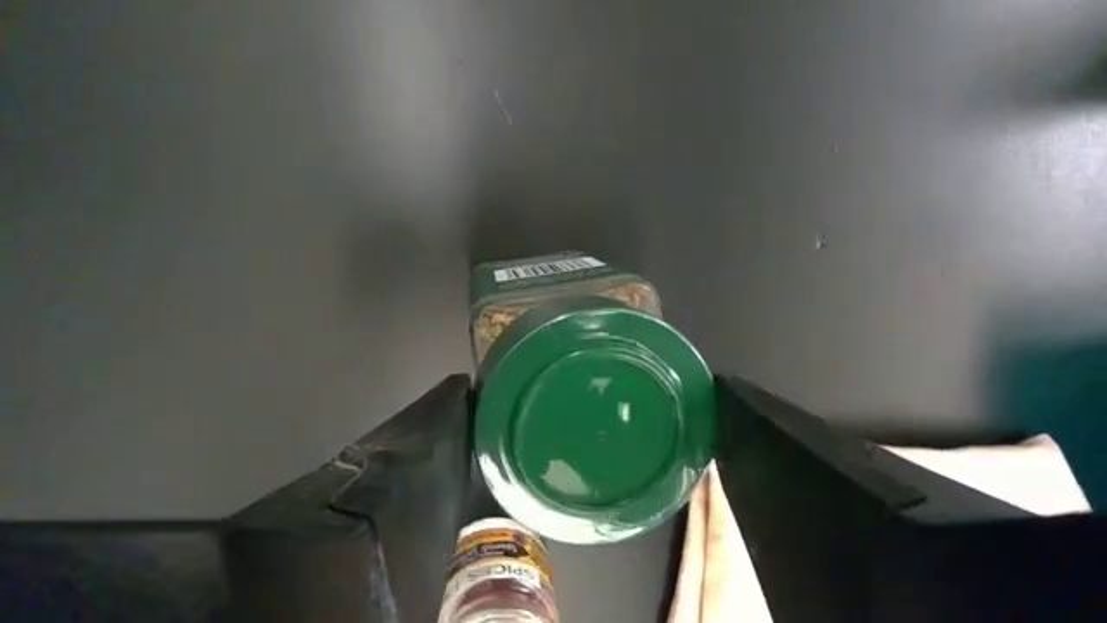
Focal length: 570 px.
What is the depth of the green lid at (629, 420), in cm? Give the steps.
True size ~ 4.2 cm
Edges: (476, 420), (713, 420)
Apparent size = 713 - 476 = 237 px
Distance = focal length * true size / apparent size = 570 * 4.2 / 237 = 10.1 cm
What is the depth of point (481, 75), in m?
0.189
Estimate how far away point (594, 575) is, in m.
0.228
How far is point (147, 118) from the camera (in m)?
0.181
